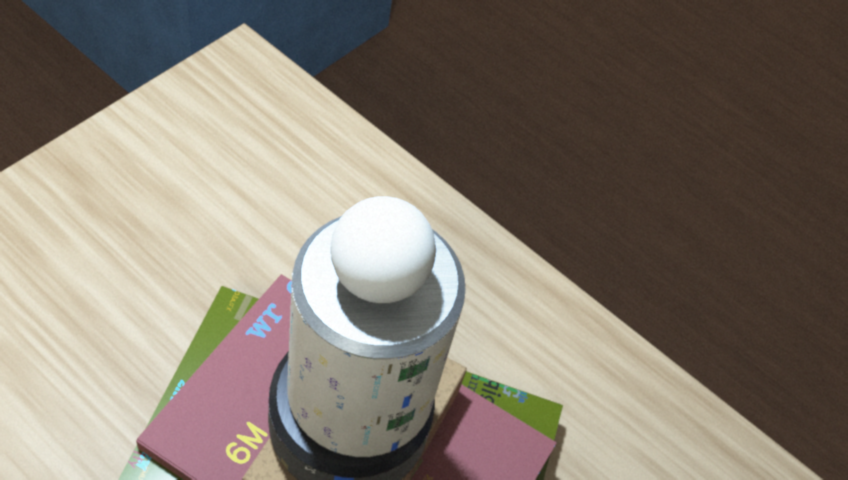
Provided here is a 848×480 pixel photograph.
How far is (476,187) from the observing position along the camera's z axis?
1938mm

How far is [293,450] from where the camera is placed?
1.646 feet

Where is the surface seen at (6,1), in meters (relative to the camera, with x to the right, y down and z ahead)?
(-0.837, -0.478, 2.053)

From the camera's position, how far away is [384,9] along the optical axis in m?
2.090

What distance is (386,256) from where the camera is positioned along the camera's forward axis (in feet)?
1.285

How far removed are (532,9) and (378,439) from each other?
6.152ft

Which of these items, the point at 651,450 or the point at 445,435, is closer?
the point at 445,435

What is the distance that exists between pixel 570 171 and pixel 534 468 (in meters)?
1.451

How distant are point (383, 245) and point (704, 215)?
5.494 feet

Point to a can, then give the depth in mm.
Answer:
(367, 352), 413 mm

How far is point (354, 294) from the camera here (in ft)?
1.350

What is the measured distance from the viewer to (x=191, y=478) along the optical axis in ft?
1.812

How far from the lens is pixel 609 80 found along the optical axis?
2.146 meters

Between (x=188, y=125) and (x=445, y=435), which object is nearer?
(x=445, y=435)

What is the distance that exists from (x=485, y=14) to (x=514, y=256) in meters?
1.588

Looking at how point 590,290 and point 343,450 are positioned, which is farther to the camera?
point 590,290

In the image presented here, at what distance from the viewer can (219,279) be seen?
665 millimetres

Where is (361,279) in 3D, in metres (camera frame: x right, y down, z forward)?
(-0.024, 0.015, 0.396)
